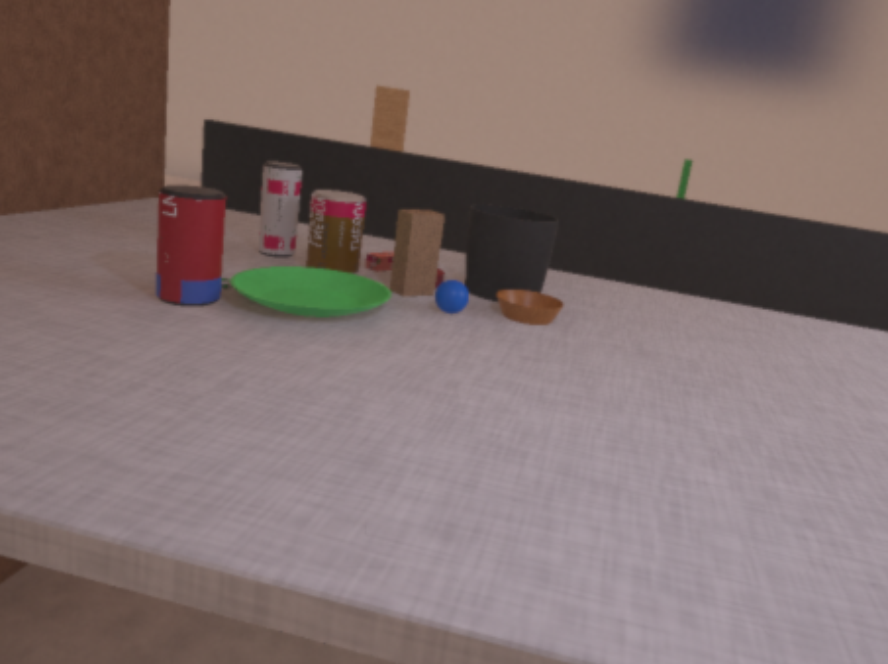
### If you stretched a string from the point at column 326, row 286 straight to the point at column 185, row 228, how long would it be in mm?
204 mm

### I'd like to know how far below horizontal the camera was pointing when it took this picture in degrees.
17 degrees

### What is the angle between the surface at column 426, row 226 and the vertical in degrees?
1 degree

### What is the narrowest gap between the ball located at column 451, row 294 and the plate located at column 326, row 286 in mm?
56 mm

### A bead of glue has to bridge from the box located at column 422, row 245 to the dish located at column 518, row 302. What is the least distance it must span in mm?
90 mm

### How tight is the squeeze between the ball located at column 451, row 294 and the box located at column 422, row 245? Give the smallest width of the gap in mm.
55 mm

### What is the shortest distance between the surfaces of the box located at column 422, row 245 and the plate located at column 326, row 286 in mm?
42 mm

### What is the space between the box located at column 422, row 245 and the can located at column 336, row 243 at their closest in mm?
76 mm

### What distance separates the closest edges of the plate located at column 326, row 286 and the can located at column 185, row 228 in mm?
9 mm

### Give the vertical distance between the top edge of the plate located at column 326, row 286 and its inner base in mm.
19 mm

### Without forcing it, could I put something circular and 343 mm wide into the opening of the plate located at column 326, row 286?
Nope

